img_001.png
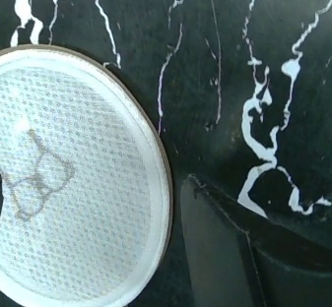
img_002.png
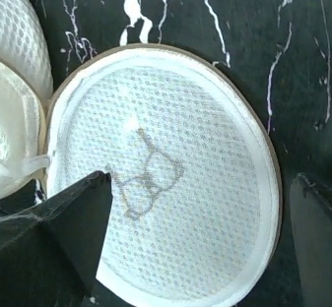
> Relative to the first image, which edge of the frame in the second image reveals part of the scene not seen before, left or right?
Left.
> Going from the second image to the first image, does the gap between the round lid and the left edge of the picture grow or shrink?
Shrink.
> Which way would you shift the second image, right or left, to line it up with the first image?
Left.
